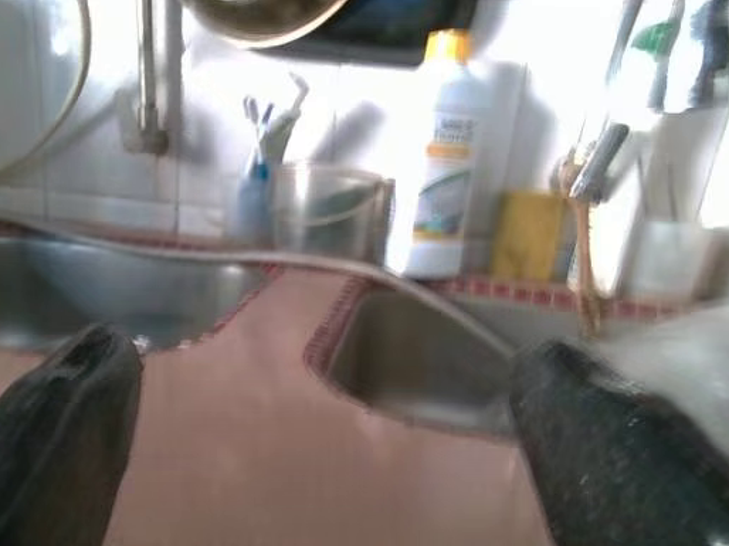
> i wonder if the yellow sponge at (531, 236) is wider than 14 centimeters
Nope.
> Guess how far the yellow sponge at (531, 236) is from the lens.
23.3 inches.
